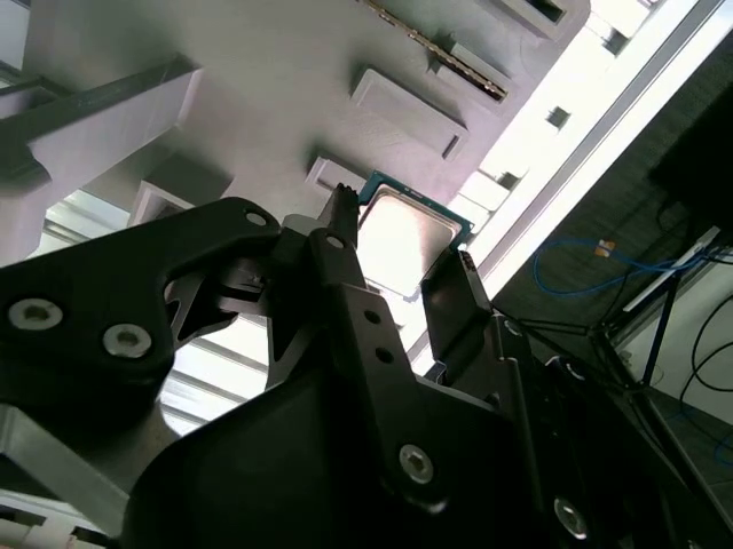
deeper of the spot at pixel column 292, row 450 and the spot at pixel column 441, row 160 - the spot at pixel column 441, row 160
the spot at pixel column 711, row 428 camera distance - 1520 mm
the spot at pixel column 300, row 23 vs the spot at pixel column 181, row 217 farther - the spot at pixel column 300, row 23
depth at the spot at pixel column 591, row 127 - 234 mm
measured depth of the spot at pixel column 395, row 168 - 240 mm
